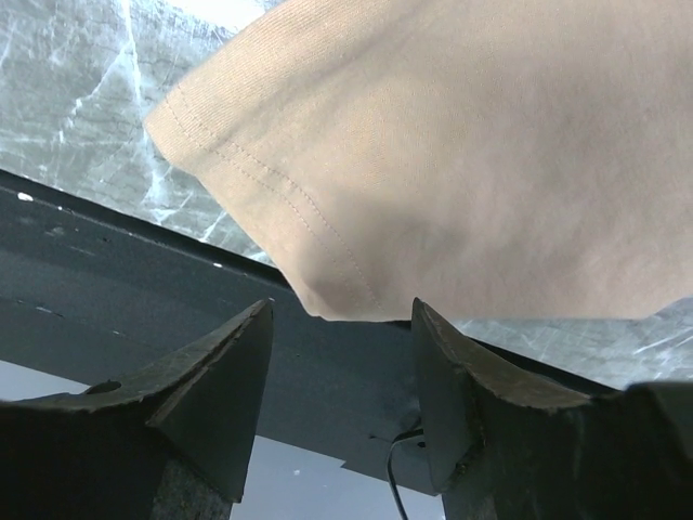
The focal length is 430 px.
is pixel (288, 141) behind pixel (129, 360) depth-wise
No
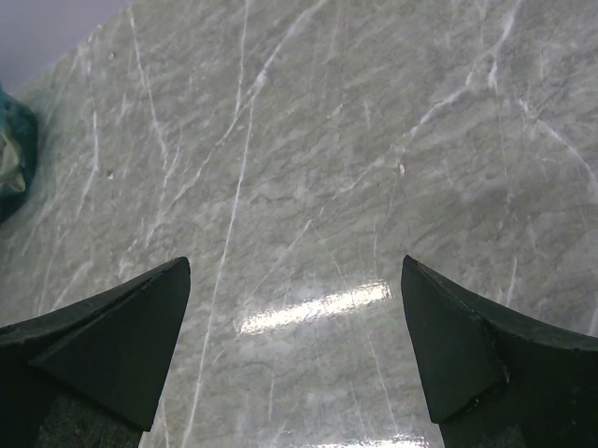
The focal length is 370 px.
is pixel (111, 398) behind pixel (439, 217) depth-wise
No
